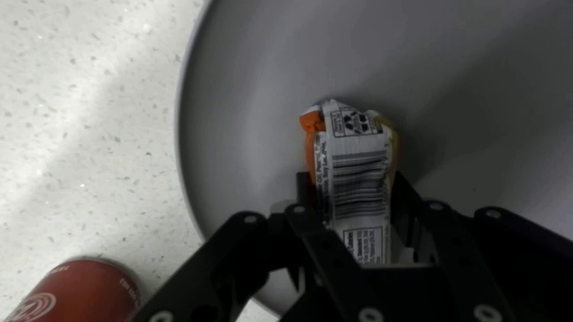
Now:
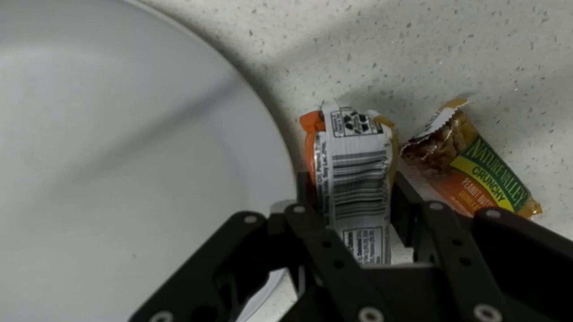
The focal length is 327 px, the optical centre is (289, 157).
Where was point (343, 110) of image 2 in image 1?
moved
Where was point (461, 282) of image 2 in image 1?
on the gripper
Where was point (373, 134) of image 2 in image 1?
moved
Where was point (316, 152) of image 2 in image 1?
moved
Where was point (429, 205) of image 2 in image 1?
on the gripper
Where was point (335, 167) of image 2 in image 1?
moved
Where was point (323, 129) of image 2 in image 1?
moved
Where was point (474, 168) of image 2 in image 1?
out of view
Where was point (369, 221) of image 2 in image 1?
moved
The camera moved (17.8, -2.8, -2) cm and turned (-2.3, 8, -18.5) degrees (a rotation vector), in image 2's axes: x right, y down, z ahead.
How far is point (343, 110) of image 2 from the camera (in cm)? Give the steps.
Same point in image 1: it moved, so can't triangulate
Depth ~ 15.3 cm
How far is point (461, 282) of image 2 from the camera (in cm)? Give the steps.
Same point in image 1: it moves with the camera, so can't triangulate
Depth ~ 7.9 cm
